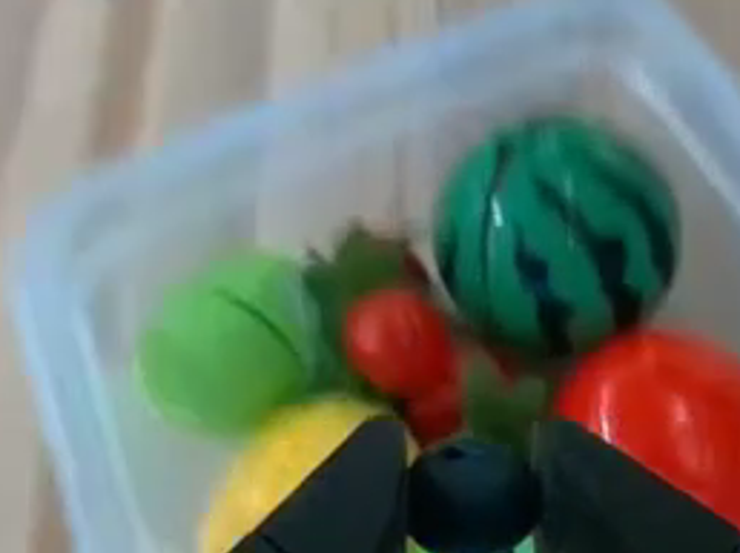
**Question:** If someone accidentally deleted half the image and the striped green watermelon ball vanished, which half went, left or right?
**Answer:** right

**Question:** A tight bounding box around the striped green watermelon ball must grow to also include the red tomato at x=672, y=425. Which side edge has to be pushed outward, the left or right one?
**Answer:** right

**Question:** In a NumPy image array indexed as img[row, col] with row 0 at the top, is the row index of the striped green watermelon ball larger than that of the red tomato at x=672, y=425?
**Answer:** no

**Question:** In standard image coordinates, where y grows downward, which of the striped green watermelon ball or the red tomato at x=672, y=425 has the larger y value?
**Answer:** the red tomato

